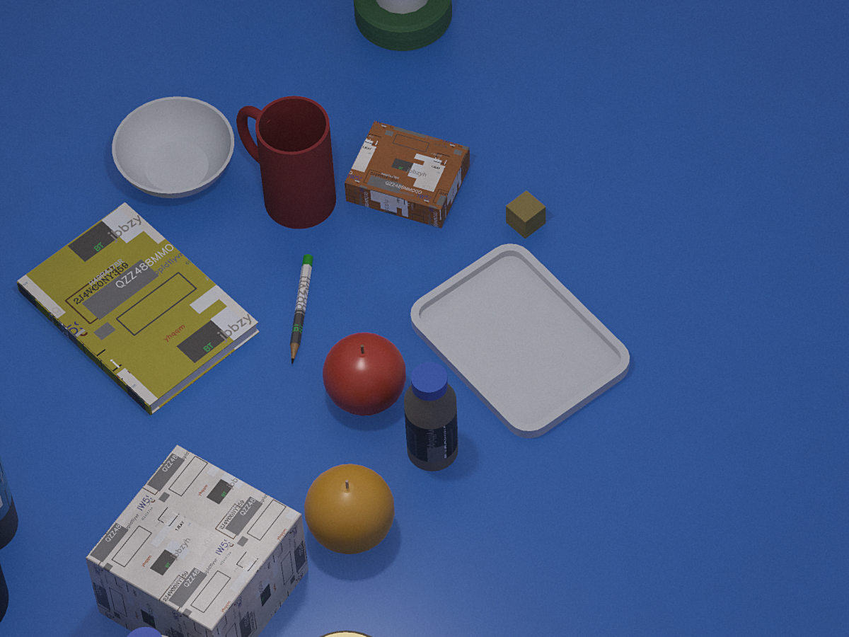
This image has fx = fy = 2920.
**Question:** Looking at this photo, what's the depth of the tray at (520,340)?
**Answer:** About 8.4 feet.

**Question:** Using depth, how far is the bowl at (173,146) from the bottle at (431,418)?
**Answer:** About 1.4 feet.

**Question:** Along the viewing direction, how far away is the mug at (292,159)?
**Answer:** About 8.4 feet.

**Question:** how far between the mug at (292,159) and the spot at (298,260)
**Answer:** About 0.4 feet.

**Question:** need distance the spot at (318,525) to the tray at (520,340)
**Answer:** About 0.9 feet.

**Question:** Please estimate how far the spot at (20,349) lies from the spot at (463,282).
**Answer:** About 1.3 feet.

